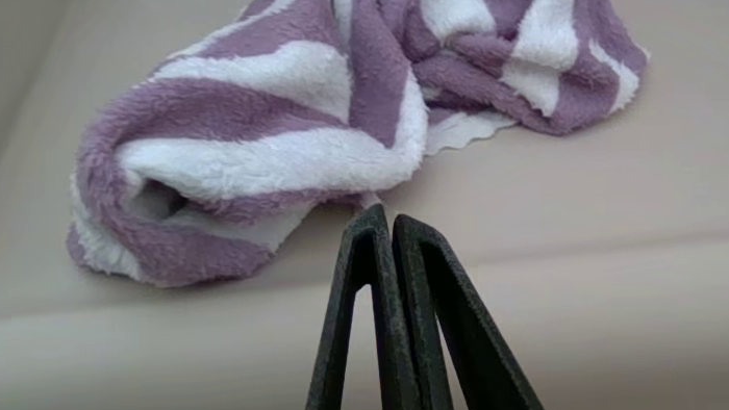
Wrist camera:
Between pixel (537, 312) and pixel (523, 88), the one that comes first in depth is pixel (537, 312).
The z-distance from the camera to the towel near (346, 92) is 23.1 centimeters.
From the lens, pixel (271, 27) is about 21.8 centimeters away.
